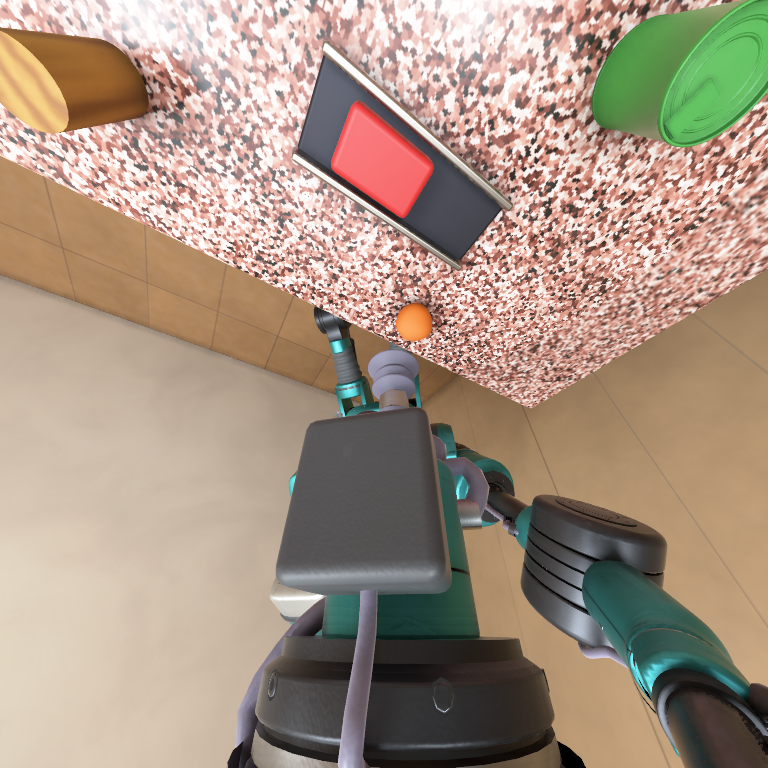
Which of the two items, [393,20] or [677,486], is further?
[677,486]

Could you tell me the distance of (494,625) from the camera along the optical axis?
1.014m

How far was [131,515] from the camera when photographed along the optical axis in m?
1.024

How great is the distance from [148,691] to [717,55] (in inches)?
62.13

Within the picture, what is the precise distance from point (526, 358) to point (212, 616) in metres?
1.326

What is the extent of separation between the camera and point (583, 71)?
0.221m

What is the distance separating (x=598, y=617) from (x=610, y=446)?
3.095 ft

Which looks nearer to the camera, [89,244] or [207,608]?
[207,608]

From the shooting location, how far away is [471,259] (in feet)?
1.097

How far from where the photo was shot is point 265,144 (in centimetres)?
25.5

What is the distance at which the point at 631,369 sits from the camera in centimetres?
92.1

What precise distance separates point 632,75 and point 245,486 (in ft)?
4.985

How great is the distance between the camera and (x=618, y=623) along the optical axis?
6.04 inches

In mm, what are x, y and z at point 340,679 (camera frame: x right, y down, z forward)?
(-7, 49, 46)

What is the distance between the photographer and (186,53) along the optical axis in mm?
215

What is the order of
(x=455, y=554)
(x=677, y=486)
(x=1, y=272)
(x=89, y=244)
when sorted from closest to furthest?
1. (x=455, y=554)
2. (x=677, y=486)
3. (x=89, y=244)
4. (x=1, y=272)

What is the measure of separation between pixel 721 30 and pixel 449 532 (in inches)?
11.84

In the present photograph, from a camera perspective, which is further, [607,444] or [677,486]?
[607,444]

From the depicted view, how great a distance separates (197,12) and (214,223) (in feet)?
0.489

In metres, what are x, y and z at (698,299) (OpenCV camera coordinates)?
(0.425, -0.114, 0.374)

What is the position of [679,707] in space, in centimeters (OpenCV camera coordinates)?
(11.2, 12.2, 10.4)

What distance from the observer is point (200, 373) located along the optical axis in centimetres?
147.1

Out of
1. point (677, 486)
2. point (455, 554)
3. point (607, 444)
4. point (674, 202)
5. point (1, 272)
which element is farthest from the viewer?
point (1, 272)
